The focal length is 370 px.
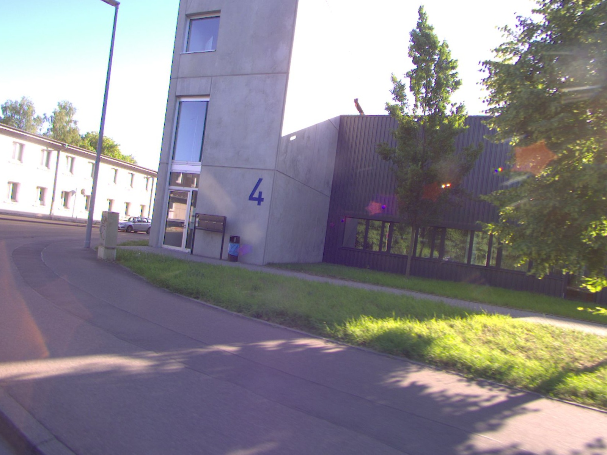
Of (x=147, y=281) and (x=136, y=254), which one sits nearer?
(x=147, y=281)

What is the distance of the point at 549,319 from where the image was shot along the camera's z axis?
9545 millimetres

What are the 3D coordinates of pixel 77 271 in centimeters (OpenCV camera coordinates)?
(-533, 100, 866)

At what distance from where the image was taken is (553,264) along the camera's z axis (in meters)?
6.03

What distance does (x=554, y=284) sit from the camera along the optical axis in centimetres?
1650

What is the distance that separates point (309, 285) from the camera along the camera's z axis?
9.59 m

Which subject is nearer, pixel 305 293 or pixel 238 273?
pixel 305 293

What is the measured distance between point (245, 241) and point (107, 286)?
6973 millimetres

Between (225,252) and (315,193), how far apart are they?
5.71 meters

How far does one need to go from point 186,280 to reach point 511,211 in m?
6.95

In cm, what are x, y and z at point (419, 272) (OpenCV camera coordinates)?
(571, 212, 1850)

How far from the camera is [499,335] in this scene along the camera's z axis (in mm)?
6672

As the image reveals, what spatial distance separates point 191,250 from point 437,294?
9325mm

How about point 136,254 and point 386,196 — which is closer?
point 136,254

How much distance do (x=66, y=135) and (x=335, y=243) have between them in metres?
64.9

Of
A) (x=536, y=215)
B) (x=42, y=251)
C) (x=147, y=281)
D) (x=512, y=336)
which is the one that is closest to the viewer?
(x=536, y=215)

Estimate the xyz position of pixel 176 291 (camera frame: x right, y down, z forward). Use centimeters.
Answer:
(-254, 123, 739)

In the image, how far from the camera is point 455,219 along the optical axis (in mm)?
18096

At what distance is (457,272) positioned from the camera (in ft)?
58.7

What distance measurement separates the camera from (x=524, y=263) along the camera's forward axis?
293 inches

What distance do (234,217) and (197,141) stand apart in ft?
17.3

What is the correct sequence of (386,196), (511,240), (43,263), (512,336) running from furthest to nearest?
(386,196)
(43,263)
(511,240)
(512,336)

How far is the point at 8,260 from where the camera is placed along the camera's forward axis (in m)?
9.16
